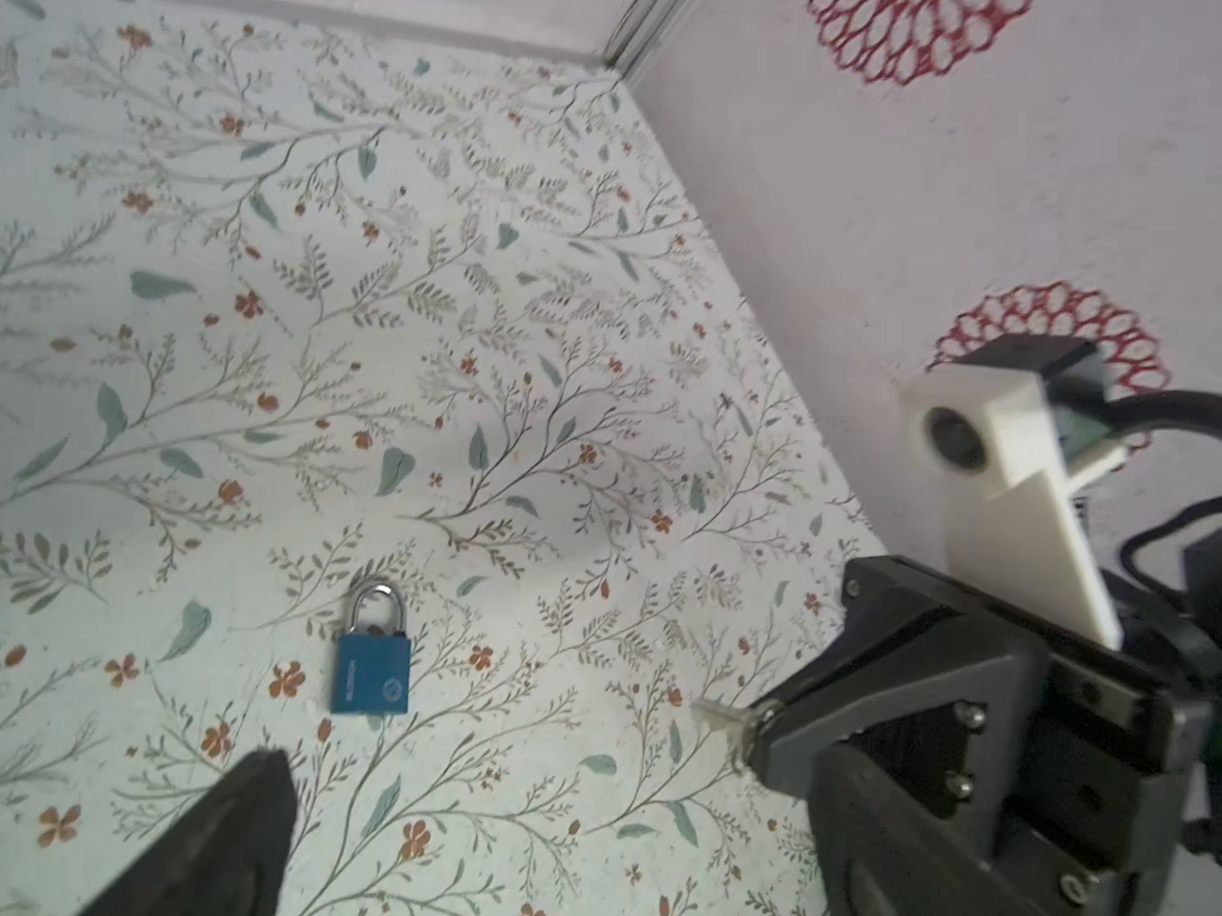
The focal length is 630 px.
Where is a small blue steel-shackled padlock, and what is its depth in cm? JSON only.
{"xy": [371, 657], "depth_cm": 32.0}
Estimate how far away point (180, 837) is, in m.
0.08
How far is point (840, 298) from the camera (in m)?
0.66
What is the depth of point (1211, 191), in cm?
45.0
